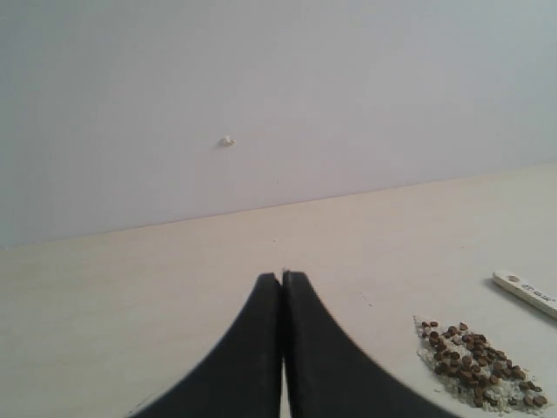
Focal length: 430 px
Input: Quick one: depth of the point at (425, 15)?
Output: 70 cm.
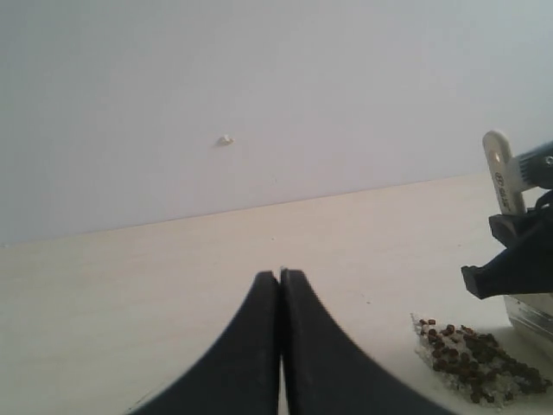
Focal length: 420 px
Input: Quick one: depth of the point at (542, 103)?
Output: 85 cm.
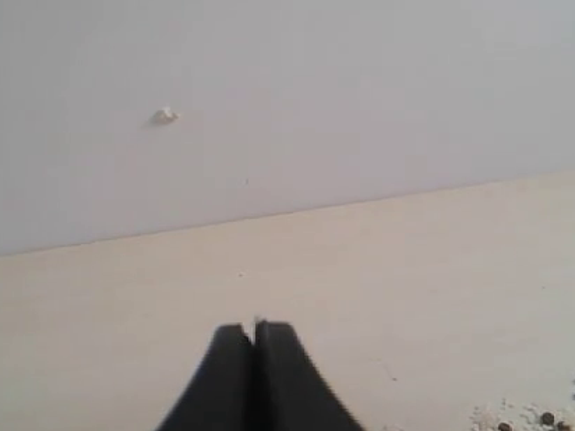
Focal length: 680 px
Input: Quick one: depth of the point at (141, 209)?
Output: 71 cm.
